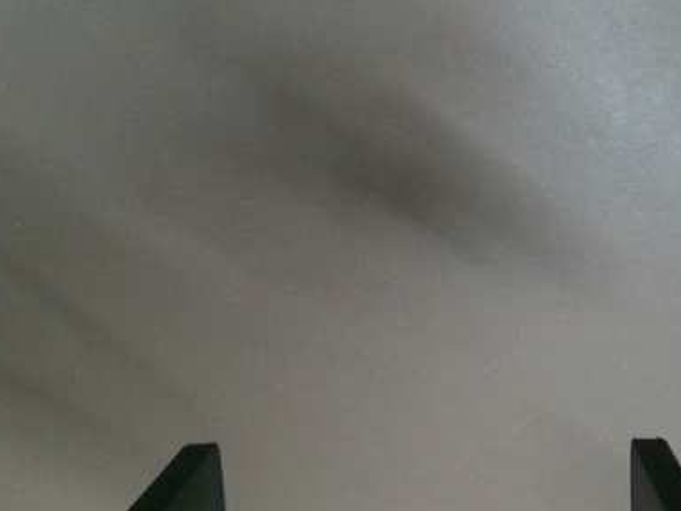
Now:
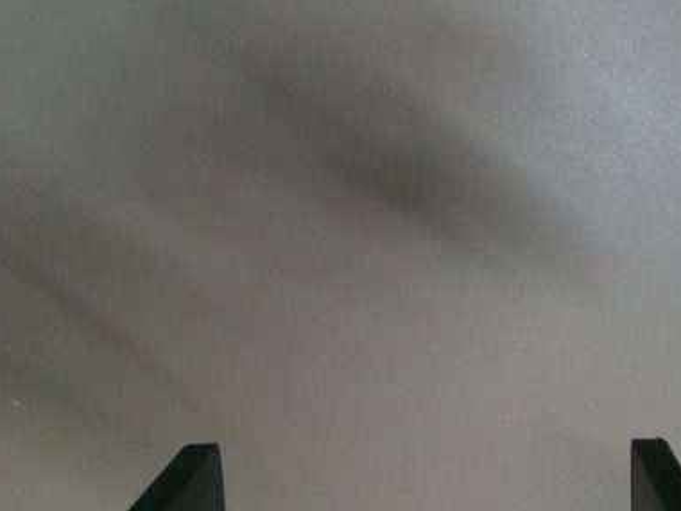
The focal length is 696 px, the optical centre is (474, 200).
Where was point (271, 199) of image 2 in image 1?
[181, 138]
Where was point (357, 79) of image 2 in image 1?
[265, 13]
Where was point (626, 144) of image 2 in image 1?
[541, 77]
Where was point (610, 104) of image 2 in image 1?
[524, 37]
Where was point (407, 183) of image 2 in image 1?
[320, 120]
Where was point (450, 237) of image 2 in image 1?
[365, 176]
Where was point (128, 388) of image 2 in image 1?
[41, 337]
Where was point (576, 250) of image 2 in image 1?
[494, 187]
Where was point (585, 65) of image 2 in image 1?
out of view
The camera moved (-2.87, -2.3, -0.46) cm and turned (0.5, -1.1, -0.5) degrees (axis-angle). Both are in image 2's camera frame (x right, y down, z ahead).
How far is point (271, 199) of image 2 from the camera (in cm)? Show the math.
Same point in image 1: (181, 138)
Lens distortion: small
Corrected for the turn = (181, 138) rotated by (-0.5, 1.1, 0.5) degrees = (197, 142)
Parallax in x = 197 - 271 = -74 px
Pixels from centre = 197 - 474 = -277 px
Depth = (focal length * move right - pixels from centre * move ahead) / parallax = (696 * (-2.87) - (-277) * (-0.46)) / (-74) = (-1997.52 - 127.42) / (-74) = -2124.94 / (-74) = 28.7 cm
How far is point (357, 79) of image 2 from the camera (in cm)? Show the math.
Same point in image 1: (265, 13)
Lens distortion: small
Corrected for the turn = (265, 13) rotated by (-0.5, 1.1, 0.5) degrees = (282, 19)
Parallax in x = 282 - 357 = -75 px
Pixels from centre = 282 - 474 = -192 px
Depth = (focal length * move right - pixels from centre * move ahead) / parallax = (696 * (-2.87) - (-192) * (-0.46)) / (-75) = (-1997.52 - 88.32) / (-75) = -2085.84 / (-75) = 27.8 cm
